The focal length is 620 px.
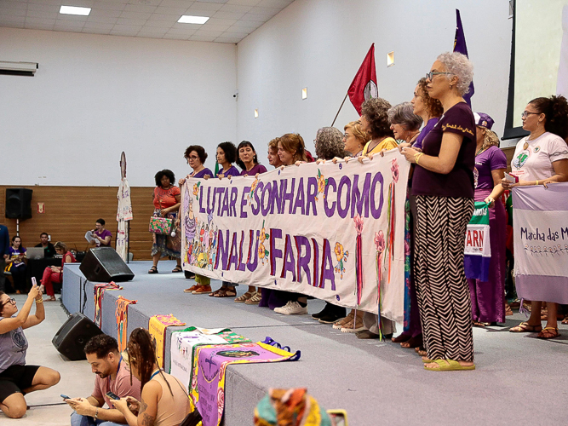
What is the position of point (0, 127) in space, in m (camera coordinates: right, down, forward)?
(-5.60, -1.69, 12.25)

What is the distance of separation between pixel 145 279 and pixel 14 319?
2.80m

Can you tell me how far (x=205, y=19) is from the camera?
1192 centimetres

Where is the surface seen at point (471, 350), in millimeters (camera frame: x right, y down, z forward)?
(793, 582, 2604)

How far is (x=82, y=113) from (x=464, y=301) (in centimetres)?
1157

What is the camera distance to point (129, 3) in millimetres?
10971

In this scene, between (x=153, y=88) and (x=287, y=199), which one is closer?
(x=287, y=199)

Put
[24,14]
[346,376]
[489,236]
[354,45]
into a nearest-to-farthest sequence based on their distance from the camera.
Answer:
[346,376] → [489,236] → [354,45] → [24,14]

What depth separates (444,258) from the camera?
2.60 metres

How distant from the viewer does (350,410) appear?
2011mm

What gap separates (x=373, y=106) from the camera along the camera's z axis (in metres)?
3.44

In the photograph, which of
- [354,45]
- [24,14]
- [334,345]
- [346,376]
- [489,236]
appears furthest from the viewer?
[24,14]

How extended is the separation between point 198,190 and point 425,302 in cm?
338

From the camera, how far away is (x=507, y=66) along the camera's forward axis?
6099mm

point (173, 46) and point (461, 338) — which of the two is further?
point (173, 46)

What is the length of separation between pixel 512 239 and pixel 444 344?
106 inches

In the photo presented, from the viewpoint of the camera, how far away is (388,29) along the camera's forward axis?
8094 millimetres

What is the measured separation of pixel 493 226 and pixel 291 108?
24.4ft

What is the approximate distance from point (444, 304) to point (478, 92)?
4.47m

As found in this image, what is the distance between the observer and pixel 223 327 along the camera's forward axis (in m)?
3.75

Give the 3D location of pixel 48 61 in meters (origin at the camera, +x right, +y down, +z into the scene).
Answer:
(-4.76, -3.06, 12.56)

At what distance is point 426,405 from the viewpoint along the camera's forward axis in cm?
205

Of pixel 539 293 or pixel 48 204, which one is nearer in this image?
pixel 539 293
